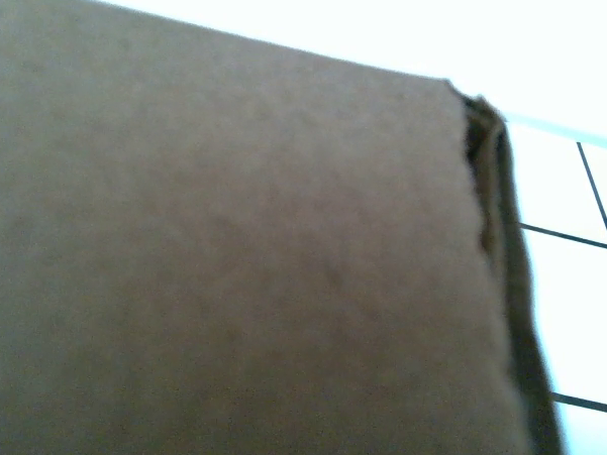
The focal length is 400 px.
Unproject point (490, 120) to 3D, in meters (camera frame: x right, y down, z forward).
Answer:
(0.137, -0.079, 0.290)

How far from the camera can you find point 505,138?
28.2cm

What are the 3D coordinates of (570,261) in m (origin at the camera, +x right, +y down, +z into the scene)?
(0.159, 0.020, 0.233)

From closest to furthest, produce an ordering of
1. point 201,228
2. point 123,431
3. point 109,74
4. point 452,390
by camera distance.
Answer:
point 123,431
point 452,390
point 201,228
point 109,74

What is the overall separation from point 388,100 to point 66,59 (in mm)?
213

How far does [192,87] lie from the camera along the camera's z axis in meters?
0.26

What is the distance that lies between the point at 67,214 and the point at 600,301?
286mm

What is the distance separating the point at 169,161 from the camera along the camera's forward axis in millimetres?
219

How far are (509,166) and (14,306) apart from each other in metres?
0.29

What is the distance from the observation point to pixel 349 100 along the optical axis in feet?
0.91

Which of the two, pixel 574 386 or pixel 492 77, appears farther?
pixel 492 77

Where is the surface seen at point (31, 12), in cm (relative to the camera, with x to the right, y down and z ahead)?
(-18.1, -14.3, 26.6)

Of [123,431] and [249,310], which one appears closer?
[123,431]

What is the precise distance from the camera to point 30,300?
16.6 centimetres

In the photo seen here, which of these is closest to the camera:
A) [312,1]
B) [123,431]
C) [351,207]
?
[123,431]

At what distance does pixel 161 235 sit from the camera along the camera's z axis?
194 millimetres

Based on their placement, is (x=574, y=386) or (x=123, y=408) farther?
(x=574, y=386)

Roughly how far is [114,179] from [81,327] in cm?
7.9

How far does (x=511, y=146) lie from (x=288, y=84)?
0.16 m

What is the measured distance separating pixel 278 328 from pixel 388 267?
6.7cm

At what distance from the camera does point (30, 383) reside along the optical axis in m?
0.15

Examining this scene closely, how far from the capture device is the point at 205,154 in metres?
0.23

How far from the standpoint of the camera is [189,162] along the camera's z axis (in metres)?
0.22
